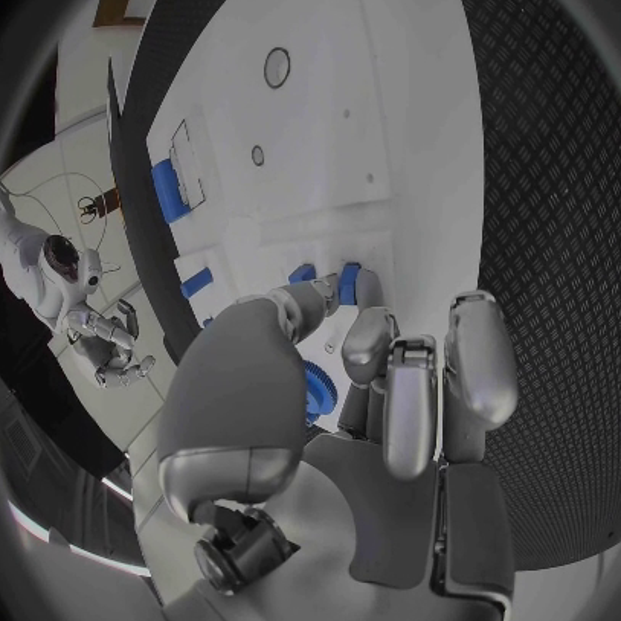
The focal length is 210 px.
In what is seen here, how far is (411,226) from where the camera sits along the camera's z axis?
10.1 cm

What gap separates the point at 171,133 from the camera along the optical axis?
184 mm

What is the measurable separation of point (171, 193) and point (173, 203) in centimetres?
1.0

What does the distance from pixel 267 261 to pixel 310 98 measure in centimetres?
10.5

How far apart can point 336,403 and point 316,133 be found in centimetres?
19.3

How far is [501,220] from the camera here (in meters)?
0.075

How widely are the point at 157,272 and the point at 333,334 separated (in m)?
0.521

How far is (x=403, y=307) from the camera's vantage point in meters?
0.124

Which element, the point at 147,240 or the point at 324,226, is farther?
the point at 147,240

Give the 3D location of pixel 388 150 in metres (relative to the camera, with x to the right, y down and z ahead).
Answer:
(0.038, -0.066, 0.089)

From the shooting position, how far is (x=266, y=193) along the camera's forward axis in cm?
13.9

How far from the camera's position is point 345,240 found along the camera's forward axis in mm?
122

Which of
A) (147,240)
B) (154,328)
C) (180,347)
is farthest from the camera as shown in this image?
(154,328)

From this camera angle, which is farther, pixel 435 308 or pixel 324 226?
pixel 324 226

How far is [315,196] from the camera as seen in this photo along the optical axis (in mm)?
119

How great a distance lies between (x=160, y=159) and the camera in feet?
0.724

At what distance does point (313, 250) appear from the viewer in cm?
13.9

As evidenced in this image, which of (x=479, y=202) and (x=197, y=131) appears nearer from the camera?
(x=479, y=202)

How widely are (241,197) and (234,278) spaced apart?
8.0 centimetres

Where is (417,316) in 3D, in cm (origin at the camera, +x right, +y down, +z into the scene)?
(6.8, 0.3, 12.1)

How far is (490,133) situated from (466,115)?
0.017 meters

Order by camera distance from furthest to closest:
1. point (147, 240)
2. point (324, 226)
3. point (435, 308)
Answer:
point (147, 240)
point (324, 226)
point (435, 308)

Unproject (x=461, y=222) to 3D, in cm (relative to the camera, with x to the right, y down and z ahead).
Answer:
(7.6, -3.7, 8.4)
